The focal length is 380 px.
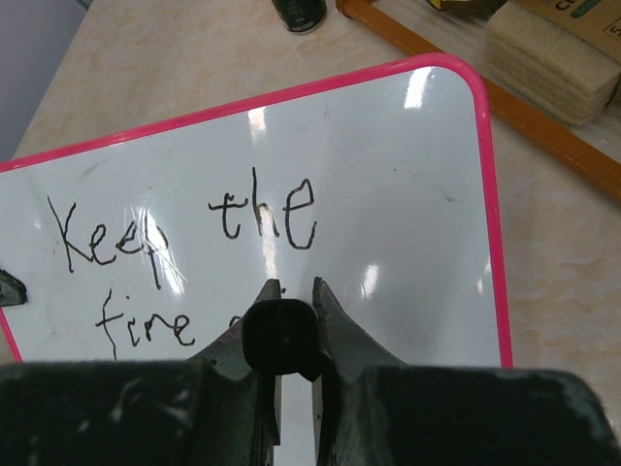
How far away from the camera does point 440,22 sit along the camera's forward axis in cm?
37.9

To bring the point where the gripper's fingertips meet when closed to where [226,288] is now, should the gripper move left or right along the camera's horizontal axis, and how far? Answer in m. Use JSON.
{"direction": "left", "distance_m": 0.047}

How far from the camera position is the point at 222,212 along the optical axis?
21.7 centimetres

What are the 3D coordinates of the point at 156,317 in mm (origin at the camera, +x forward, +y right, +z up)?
(249, -101, -54)

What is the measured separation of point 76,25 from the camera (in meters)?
0.752

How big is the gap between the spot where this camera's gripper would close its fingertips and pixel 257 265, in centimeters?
7.4

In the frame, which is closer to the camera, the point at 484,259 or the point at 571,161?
the point at 484,259

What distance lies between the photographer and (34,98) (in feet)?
2.309

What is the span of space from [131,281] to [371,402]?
244 millimetres

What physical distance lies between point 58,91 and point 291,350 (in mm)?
780

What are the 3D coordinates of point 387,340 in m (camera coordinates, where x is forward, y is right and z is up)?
(0.203, 0.041, -0.055)

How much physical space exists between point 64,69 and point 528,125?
2.479 feet

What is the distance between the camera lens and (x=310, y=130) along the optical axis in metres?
0.193

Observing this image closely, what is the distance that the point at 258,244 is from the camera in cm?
21.6

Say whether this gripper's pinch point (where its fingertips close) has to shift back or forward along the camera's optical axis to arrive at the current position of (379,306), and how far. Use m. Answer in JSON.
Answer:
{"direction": "forward", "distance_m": 0.051}

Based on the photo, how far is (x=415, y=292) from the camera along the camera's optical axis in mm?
192

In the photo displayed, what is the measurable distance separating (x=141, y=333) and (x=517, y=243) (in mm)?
283

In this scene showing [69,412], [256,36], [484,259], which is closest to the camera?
[69,412]

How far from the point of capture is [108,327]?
0.857ft

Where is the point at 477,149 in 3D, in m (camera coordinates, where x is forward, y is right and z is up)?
(0.174, 0.077, 0.040)

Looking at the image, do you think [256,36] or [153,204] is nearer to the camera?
[153,204]

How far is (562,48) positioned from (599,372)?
0.219 metres

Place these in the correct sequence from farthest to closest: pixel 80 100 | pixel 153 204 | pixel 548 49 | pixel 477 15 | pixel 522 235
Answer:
pixel 80 100 > pixel 477 15 > pixel 522 235 > pixel 548 49 > pixel 153 204

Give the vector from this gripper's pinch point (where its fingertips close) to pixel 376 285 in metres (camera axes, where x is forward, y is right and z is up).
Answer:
(0.050, 0.039, -0.006)

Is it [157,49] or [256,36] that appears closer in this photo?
[256,36]

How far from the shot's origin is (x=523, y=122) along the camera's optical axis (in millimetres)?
297

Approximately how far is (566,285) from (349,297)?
6.86 inches
